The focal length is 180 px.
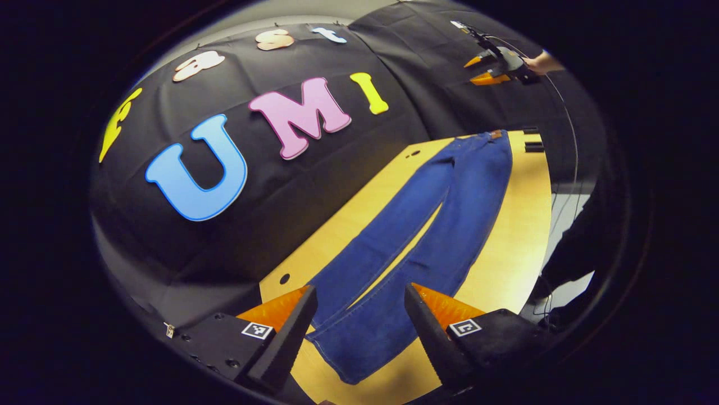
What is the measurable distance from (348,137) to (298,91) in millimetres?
315

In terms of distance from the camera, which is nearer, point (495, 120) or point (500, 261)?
point (500, 261)

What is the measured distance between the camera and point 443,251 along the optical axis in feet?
1.13

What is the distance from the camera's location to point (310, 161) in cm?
65.5

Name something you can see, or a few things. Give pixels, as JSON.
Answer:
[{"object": "pale wooden desk", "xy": [522, 236]}]

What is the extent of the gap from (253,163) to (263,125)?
158 millimetres

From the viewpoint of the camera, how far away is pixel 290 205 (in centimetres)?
64.5

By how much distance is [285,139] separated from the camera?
0.57m

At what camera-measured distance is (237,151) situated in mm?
477

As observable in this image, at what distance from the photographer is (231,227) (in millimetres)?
524

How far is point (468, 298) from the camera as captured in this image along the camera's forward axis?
0.23 metres

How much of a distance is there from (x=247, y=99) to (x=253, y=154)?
0.24 m

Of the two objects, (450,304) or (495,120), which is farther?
(495,120)

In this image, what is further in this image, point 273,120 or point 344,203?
point 344,203

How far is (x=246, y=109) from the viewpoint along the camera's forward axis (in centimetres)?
45.4

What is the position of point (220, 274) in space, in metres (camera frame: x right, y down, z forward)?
(-0.556, 0.313, 0.514)

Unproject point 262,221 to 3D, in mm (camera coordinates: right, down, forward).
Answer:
(-355, 65, 591)

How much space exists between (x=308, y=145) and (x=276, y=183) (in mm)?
201
